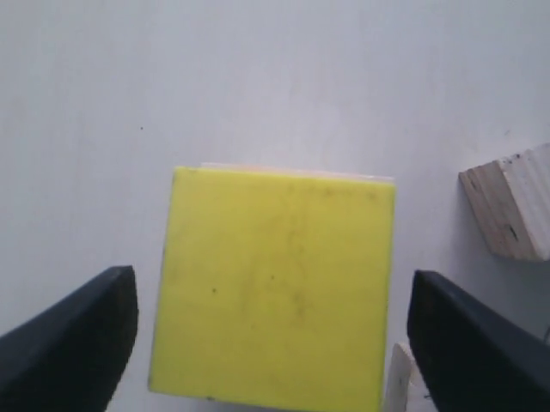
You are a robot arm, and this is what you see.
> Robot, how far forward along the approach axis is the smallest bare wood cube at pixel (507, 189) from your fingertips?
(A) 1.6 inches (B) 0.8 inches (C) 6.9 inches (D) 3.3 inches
(D) 3.3 inches
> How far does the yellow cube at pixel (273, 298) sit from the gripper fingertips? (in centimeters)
1.1 centimeters
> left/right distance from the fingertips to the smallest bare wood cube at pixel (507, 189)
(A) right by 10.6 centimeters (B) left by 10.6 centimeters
(A) right by 10.6 centimeters
